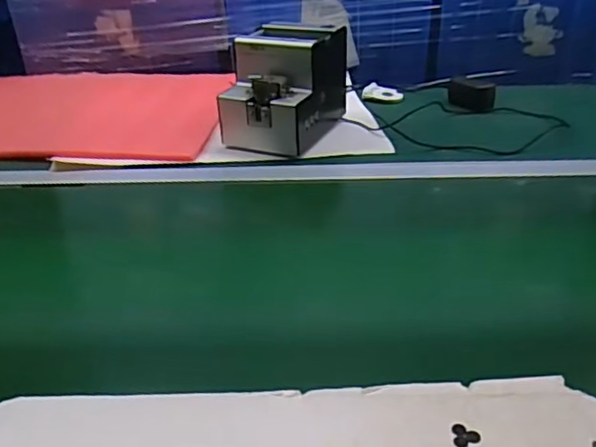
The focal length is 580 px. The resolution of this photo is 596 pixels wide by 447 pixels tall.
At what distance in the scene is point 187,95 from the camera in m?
1.049

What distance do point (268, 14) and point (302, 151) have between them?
441mm

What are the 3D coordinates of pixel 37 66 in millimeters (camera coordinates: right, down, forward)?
(-516, -313, 1142)

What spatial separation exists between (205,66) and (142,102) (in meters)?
0.195

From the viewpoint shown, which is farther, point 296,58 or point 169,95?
point 169,95

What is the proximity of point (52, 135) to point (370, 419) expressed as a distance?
2.402ft

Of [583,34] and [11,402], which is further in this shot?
[583,34]

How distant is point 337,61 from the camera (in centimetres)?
86.7

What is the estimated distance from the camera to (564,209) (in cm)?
113.9

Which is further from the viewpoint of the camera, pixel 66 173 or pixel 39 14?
pixel 39 14

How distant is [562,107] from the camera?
111.7 cm

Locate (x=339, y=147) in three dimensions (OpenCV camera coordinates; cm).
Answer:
(6.0, -11.0, 83.3)

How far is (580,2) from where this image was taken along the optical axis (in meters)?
1.122

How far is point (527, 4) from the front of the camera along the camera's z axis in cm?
111.8

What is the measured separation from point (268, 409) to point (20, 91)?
0.910 meters

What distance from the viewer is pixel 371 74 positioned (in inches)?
46.47

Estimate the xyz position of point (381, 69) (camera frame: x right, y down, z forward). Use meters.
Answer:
(0.171, -0.314, 1.178)

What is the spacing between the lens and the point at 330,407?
412 millimetres

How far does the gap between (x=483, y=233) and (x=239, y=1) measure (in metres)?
0.688

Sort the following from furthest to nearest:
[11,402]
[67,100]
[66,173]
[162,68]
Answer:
1. [162,68]
2. [67,100]
3. [66,173]
4. [11,402]

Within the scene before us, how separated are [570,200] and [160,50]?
858 mm

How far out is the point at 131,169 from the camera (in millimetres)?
823

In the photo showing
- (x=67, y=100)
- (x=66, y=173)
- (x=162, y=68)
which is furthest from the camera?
(x=162, y=68)
